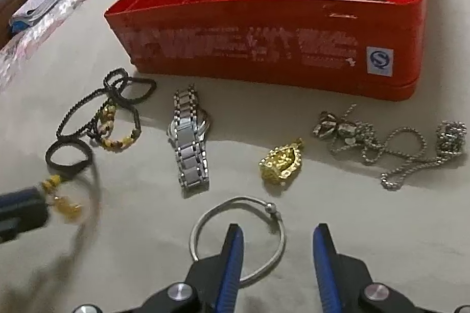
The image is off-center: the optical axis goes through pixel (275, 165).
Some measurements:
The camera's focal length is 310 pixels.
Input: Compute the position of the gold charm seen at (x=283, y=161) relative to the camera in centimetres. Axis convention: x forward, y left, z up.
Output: (16.8, -0.3, -0.1)
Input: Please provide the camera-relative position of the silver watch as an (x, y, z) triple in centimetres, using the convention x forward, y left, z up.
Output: (19.2, 5.7, 1.7)
